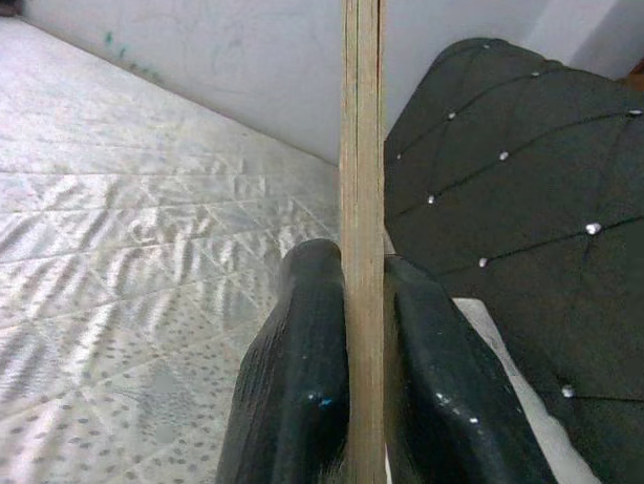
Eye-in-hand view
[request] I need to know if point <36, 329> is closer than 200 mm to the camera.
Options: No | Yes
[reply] No
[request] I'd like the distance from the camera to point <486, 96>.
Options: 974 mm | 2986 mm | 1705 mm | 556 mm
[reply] 974 mm
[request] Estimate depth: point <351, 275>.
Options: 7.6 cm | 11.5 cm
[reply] 7.6 cm
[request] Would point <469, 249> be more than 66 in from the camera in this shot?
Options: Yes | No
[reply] No
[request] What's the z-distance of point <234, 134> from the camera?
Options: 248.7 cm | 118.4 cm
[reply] 118.4 cm
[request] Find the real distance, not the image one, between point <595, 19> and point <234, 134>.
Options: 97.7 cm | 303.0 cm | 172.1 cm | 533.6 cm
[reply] 97.7 cm
